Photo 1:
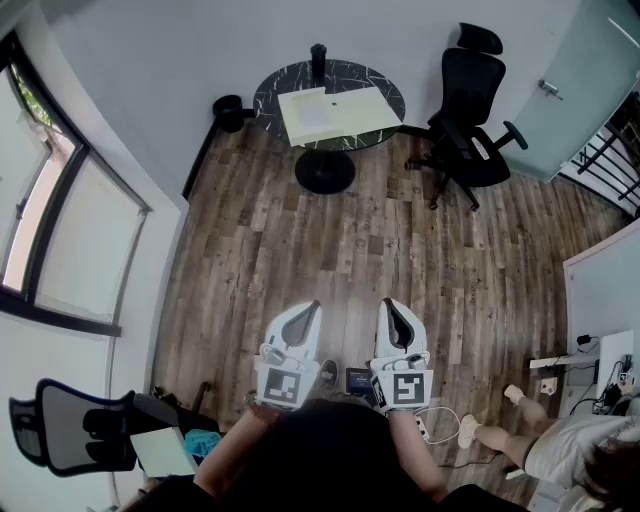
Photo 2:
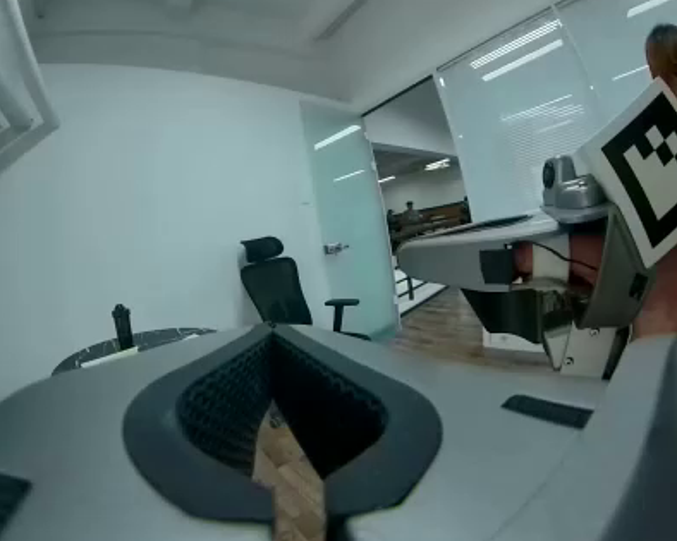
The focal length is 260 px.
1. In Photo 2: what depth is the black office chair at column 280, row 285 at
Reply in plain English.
183 centimeters from the camera.
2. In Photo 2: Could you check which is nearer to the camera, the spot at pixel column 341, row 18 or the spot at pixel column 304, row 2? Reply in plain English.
The spot at pixel column 304, row 2 is closer.
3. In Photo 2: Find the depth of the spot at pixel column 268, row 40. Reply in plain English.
Maybe 189 centimeters.
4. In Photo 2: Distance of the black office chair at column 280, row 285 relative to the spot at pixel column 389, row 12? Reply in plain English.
Somewhere around 310 centimeters.
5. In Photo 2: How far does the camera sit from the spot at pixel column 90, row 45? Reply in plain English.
85 centimeters or so.
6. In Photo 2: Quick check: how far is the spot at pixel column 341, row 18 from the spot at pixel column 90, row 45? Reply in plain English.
That's roughly 284 centimeters.
